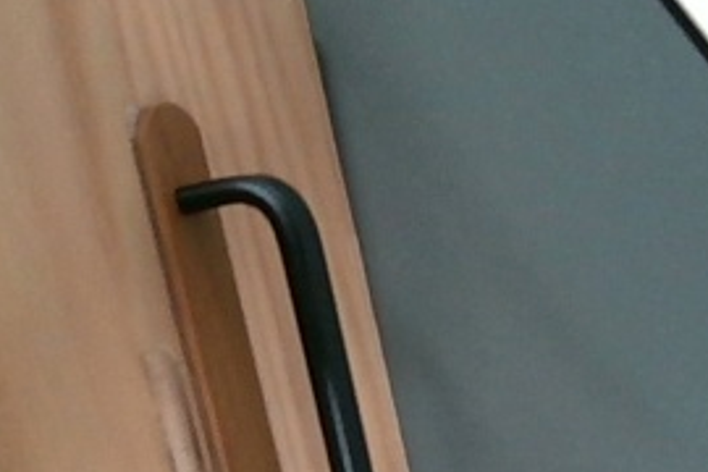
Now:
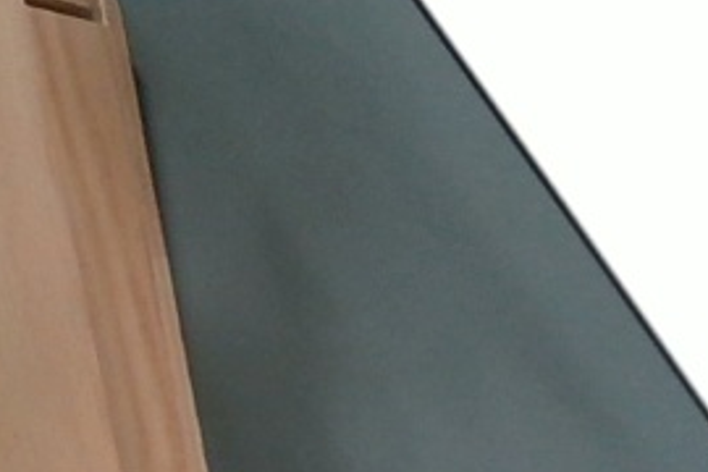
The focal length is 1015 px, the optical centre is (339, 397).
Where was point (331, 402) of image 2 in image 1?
[538, 377]
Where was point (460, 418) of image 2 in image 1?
[678, 387]
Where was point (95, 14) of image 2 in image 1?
out of view
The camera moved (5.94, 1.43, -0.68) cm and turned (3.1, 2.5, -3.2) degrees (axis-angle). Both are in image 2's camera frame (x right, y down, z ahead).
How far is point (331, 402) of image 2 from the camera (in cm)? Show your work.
Match in image 1: (538, 377)
Lens distortion: small
Corrected for the turn = (538, 377) rotated by (-3.1, -2.5, 3.2) degrees = (492, 442)
Disparity in x = 492 - 331 = 161 px
Pixels from centre = 492 - 339 = 153 px
Depth = (focal length * move right - pixels from centre * move ahead) / disparity = (1015 * 5.94 - 153 * (-0.68)) / 161 = (6029.1 - (-104.04)) / 161 = 6133.14 / 161 = 38.1 cm
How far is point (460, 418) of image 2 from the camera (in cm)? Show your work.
Match in image 1: (678, 387)
Lens distortion: small
Corrected for the turn = (678, 387) rotated by (-3.1, -2.5, 3.2) degrees = (628, 459)
Disparity in x = 628 - 460 = 168 px
Pixels from centre = 628 - 339 = 289 px
Depth = (focal length * move right - pixels from centre * move ahead) / disparity = (1015 * 5.94 - 289 * (-0.68)) / 168 = (6029.1 - (-196.52)) / 168 = 6225.62 / 168 = 37.1 cm
